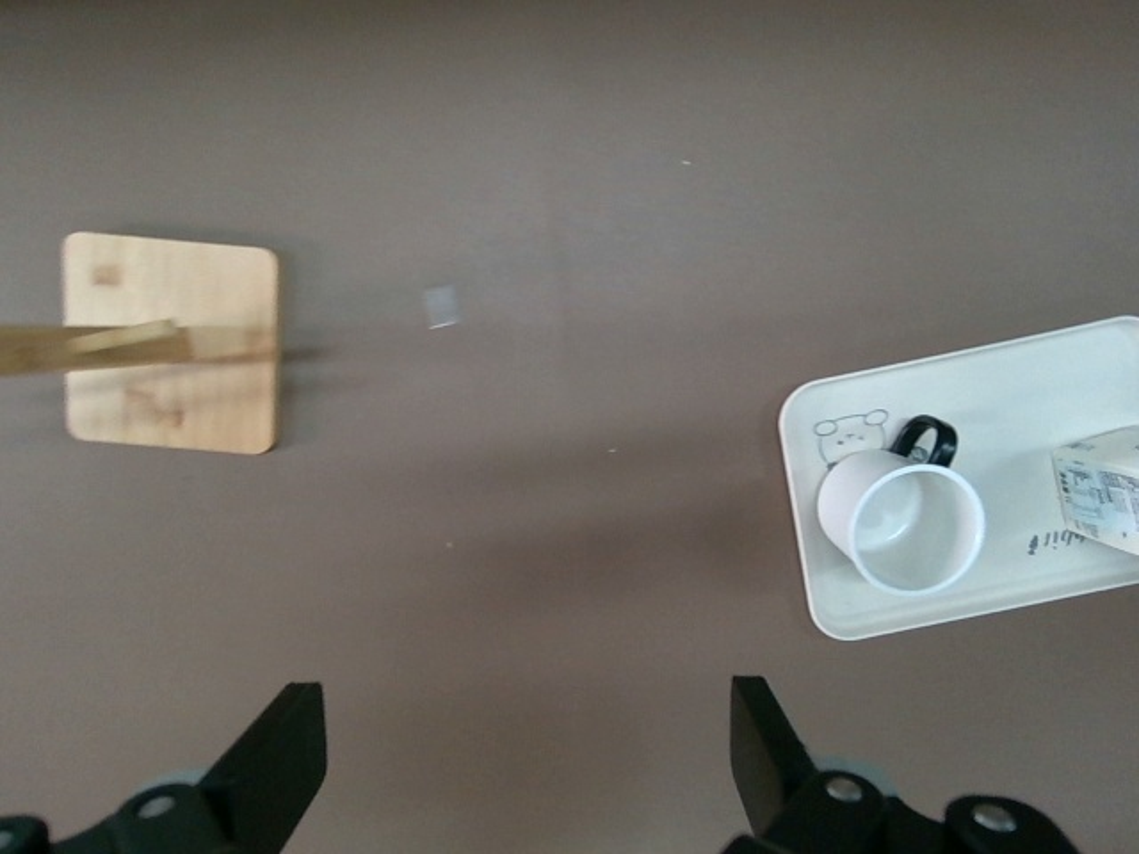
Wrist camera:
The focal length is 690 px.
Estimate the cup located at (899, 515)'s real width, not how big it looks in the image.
9.6 cm
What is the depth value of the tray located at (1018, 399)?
54.9 cm
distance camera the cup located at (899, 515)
56.2 cm
